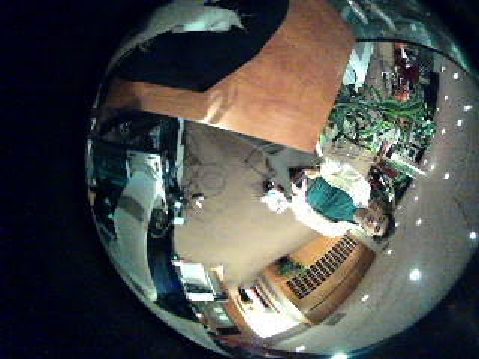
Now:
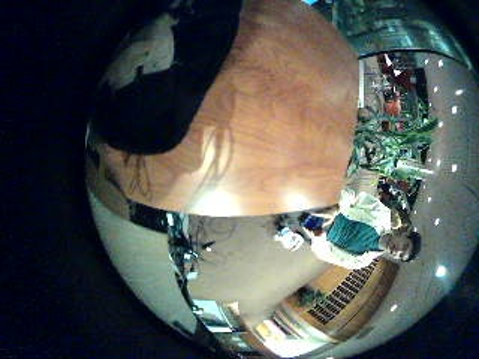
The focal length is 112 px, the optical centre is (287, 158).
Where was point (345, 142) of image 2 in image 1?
[324, 98]
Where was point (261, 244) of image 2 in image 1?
[248, 204]
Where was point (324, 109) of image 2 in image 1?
[305, 65]
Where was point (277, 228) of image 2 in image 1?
[265, 189]
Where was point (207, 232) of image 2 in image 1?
[198, 186]
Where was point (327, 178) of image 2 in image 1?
[303, 123]
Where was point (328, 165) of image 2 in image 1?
[305, 112]
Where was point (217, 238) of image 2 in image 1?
[208, 193]
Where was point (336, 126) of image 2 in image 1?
[316, 82]
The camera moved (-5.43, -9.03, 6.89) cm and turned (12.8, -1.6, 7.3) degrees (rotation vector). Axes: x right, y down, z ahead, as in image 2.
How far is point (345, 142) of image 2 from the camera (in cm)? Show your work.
Match in image 1: (324, 98)
Lens distortion: too large to triangulate
Depth ≈ 31.5 cm
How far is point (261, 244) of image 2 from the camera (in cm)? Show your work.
Match in image 1: (248, 204)
Lens distortion: too large to triangulate
Depth ≈ 113.0 cm
